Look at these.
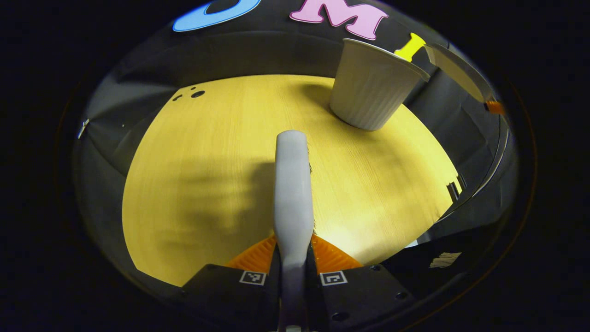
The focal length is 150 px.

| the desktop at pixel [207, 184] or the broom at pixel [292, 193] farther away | The desktop |
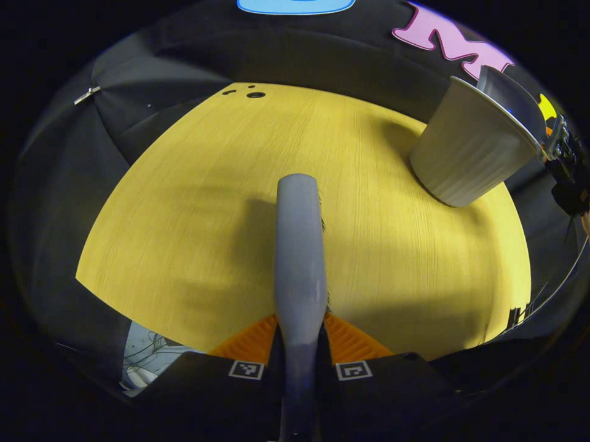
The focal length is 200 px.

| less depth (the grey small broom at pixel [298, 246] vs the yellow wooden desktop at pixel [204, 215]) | The grey small broom |
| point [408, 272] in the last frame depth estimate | 237 millimetres |
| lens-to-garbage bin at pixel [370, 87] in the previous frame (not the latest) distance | 232 millimetres |
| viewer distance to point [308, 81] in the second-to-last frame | 487 millimetres |
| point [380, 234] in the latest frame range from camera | 263 millimetres |
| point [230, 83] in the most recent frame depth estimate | 502 millimetres |
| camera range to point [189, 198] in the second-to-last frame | 200 millimetres |
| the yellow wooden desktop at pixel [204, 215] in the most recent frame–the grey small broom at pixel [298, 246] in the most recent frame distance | 176 millimetres |
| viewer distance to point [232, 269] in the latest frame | 220 millimetres |
